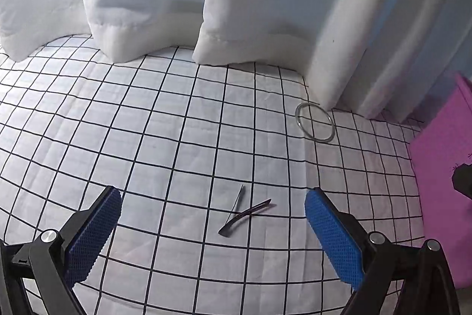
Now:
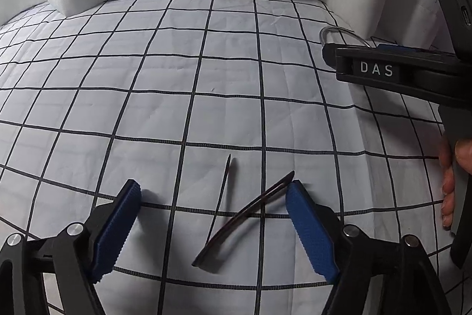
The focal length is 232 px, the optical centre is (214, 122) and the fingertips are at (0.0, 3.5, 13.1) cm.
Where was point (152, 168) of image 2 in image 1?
[196, 187]
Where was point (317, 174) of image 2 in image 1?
[278, 198]
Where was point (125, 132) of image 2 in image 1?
[180, 167]
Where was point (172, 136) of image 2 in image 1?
[207, 172]
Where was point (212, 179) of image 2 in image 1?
[228, 195]
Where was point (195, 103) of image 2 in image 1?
[218, 154]
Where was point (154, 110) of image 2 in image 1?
[196, 156]
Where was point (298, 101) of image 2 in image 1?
[273, 157]
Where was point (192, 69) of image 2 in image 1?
[215, 132]
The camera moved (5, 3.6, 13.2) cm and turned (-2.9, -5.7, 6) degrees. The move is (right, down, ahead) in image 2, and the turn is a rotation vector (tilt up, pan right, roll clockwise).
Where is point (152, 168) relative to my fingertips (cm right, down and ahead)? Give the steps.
Same point in image 1: (196, 187)
Lens distortion: small
Without the rotation = (196, 187) rotated by (2.9, 5.7, -6) degrees = (225, 175)
Disparity in x = 225 − 152 = 73 px
Pixels from centre = 225 − 214 = 11 px
Depth = (focal length × move right − pixels from centre × move ahead) ÷ disparity = (232 × 5 − 11 × 13.2) ÷ 73 = (1160 − 145.2) ÷ 73 = 1014.8 ÷ 73 = 13.9 cm
Right of the camera ≈ -3.9 cm
Down from the camera ≈ 2.9 cm
Offset = (right, down, depth) − fingertips = (-3.9, 2.9, 13.9) − (0.0, 3.5, 13.1) = (-3.9, -0.6, 0.8) cm
Between the fingers? maybe
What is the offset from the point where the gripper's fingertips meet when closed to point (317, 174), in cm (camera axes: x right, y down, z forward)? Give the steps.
Same point in image 1: (278, 198)
Lens distortion: too large to triangulate
Depth ≈ 13.1 cm
Right of the camera ≈ 6.3 cm
Down from the camera ≈ 3.2 cm
Offset = (right, down, depth) − fingertips = (6.3, 3.2, 13.1) − (0.0, 3.5, 13.1) = (6.3, -0.3, 0.0) cm
Between the fingers? no
